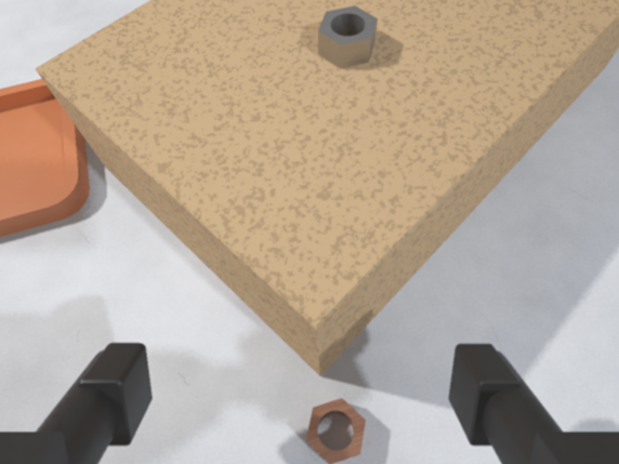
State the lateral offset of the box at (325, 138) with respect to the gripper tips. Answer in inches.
0.3 inches to the right

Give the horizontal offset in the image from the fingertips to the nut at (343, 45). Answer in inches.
0.6 inches to the right

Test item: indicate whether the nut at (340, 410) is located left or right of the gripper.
Right

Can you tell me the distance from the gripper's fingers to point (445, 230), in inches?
3.5 inches

